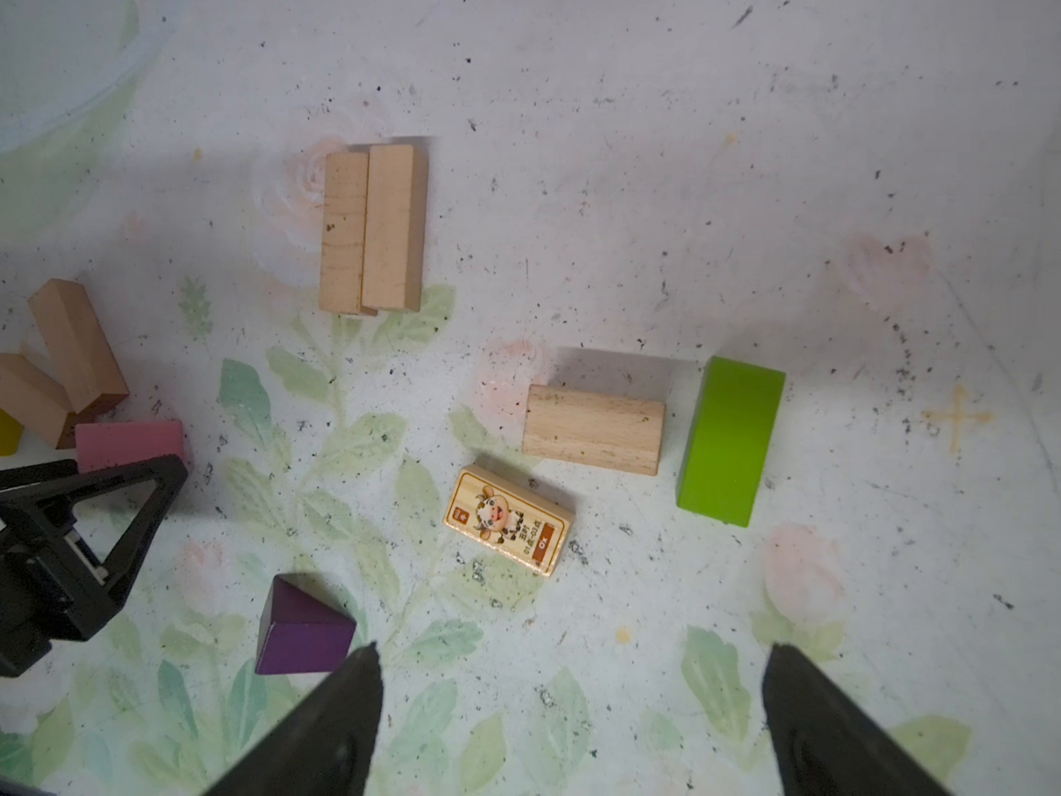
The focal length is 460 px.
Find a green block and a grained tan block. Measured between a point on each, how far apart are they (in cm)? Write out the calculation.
Green block: pixel (743, 388), depth: about 18.3 cm
Grained tan block: pixel (584, 428), depth: about 19.6 cm
Gap in the image plane: about 6.5 cm
Depth gap = 19.6 - 18.3 = 1.3 cm
Total distance = sqrt(gap in the image plane^2 + depth gap^2) = sqrt(6.5^2 + 1.3^2) = 6.6 cm
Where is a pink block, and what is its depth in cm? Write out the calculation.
Position in the image: (111, 445)
Edge pixels: (76, 448), (183, 440)
Apparent size = sqrt((183 - 76)^2 + (448 - 440)^2) = 107 px
Real size: about 6.0 cm
Depth = focal length * real size / apparent size = 460 * 6.0 / 107 = 25.8 cm
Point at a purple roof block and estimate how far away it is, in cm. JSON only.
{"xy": [307, 632], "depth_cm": 24.0}
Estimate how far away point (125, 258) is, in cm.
28.1
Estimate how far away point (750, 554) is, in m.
0.212
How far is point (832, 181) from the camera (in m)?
0.201
